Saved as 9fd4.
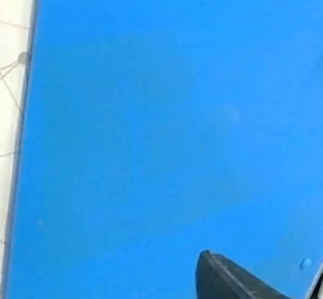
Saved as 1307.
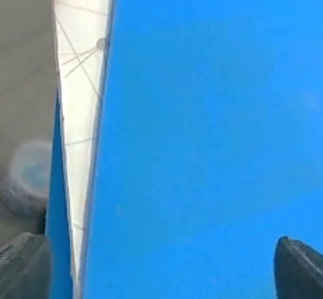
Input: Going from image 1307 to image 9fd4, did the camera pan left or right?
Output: Right.
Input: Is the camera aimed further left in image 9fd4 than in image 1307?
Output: No.
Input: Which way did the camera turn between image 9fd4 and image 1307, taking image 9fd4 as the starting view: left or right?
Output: Left.
